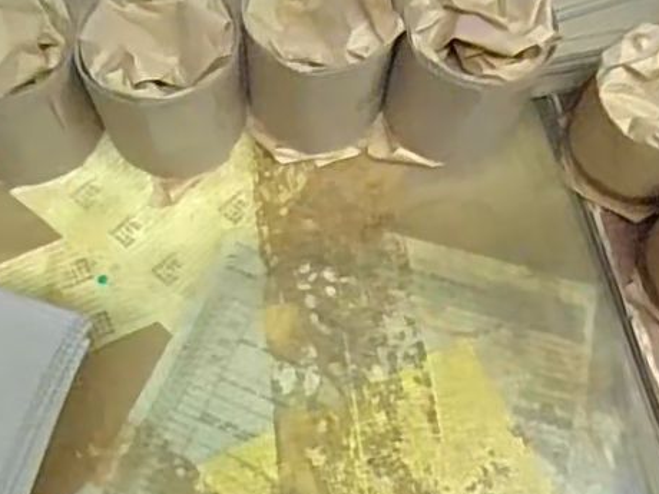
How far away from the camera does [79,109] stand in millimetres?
505

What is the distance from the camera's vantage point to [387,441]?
18.88 inches

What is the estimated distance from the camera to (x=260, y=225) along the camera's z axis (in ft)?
1.747

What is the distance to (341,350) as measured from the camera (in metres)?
0.500

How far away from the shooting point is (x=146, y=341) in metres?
0.499

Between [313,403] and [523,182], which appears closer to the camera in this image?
[313,403]

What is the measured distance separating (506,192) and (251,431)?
236 mm

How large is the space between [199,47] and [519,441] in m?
0.303

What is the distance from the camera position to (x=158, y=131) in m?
0.483

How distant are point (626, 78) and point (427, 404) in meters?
0.242

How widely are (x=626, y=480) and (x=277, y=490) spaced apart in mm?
208

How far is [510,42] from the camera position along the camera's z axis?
1.545 ft

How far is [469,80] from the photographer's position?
1.578 feet

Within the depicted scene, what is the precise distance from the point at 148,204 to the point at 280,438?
0.592 ft

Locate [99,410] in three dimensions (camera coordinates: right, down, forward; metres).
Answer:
(-0.138, 0.098, 0.481)

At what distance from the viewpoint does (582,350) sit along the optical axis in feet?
1.679

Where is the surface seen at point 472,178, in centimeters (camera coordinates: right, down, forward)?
(9.9, -4.8, 55.2)

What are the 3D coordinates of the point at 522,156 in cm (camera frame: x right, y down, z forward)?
(13.6, -6.4, 56.1)

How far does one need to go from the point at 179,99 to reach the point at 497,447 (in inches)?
11.07
